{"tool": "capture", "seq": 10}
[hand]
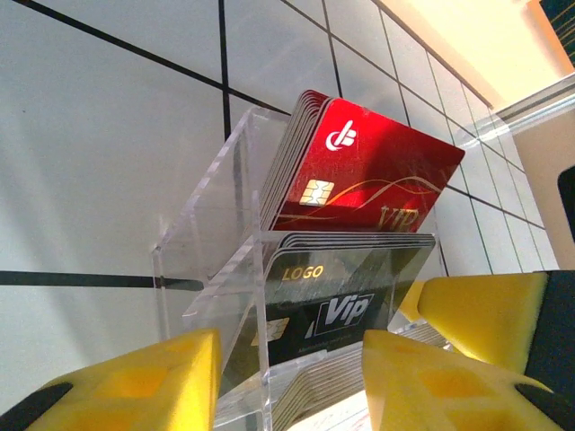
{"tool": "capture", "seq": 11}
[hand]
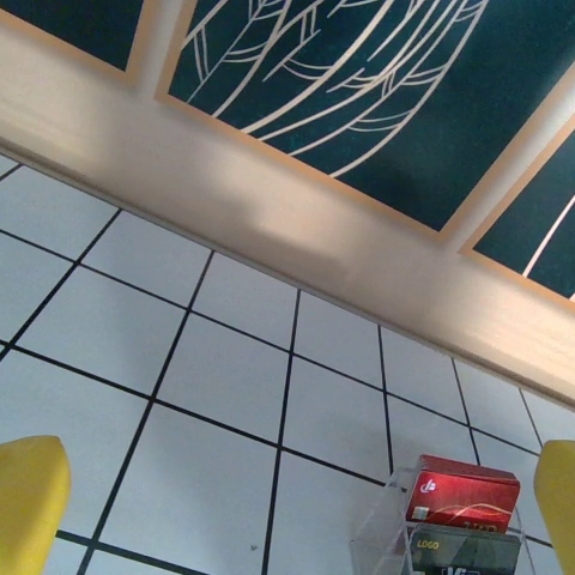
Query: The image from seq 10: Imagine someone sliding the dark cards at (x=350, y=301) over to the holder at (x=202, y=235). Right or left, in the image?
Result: Left
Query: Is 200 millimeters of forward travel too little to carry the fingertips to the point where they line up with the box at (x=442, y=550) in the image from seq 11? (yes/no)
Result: No
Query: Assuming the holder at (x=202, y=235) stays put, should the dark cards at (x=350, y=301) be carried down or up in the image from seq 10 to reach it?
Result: Up
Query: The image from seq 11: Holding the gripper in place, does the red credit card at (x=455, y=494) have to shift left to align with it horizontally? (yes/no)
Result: Yes
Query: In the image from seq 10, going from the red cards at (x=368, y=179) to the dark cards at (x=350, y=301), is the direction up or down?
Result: Down
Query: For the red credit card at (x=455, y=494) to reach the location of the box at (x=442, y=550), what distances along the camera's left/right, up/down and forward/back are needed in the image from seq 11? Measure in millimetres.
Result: Left: 14 millimeters; down: 27 millimeters; back: 17 millimeters
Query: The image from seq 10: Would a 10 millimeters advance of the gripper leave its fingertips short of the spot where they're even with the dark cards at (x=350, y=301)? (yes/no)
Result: Yes
